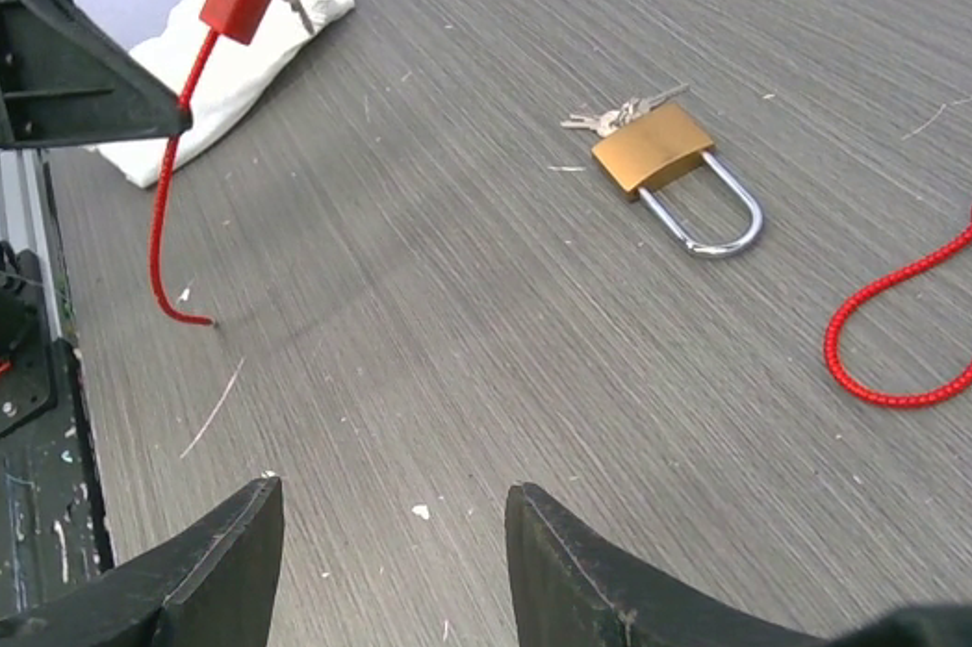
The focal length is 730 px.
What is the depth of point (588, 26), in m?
0.522
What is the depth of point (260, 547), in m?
0.127
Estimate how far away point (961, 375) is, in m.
0.316
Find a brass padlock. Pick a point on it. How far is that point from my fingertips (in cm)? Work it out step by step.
Where the fingertips would meet: at (393, 496), depth ≈ 14.9 cm
Brass padlock: at (663, 145), depth ≈ 42.3 cm
Forward = object depth − fingertip depth = 42.3 − 14.9 = 27.4 cm
Right of the fingertips ≈ 15.4 cm
Down from the fingertips ≈ -17.2 cm
Total distance = √(forward² + right² + down²) = √(27.4² + 15.4² + (-17.2)²) = 35.8 cm
